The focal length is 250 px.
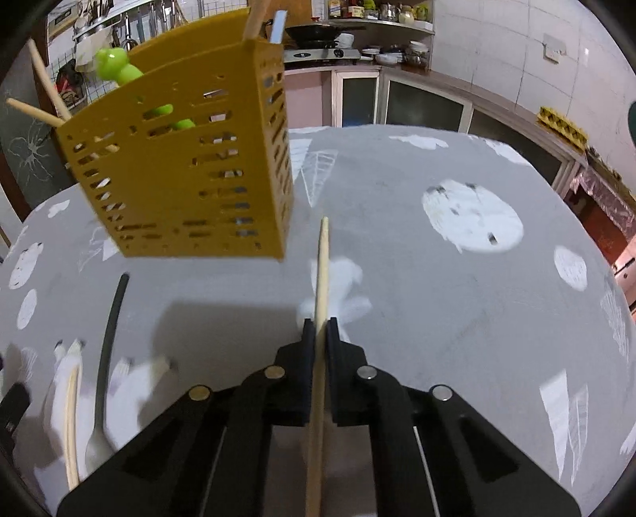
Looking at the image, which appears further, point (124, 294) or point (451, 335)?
point (124, 294)

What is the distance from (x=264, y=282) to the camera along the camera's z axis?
0.483ft

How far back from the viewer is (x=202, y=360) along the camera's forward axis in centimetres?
11.5

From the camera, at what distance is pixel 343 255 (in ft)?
0.517

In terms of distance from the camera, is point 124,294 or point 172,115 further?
point 124,294

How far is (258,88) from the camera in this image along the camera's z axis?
8.2 centimetres

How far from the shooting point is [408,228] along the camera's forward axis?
0.565 ft

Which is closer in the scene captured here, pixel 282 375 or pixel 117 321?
pixel 282 375

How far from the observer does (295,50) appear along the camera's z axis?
0.788 m

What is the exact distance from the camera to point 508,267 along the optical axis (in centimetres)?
14.8

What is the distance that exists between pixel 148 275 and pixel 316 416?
151 mm

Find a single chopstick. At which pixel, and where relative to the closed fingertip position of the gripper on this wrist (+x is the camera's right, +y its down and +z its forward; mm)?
(321, 278), offset (1, -26, 16)

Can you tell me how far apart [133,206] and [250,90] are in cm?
10.9

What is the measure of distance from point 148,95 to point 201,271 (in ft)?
0.382

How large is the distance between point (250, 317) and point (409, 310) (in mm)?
91

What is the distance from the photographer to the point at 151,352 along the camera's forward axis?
0.115m

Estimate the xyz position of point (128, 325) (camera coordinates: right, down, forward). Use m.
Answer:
(-0.129, 0.044, 0.125)

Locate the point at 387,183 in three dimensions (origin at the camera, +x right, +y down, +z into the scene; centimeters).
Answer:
(6.1, -6.9, 20.5)
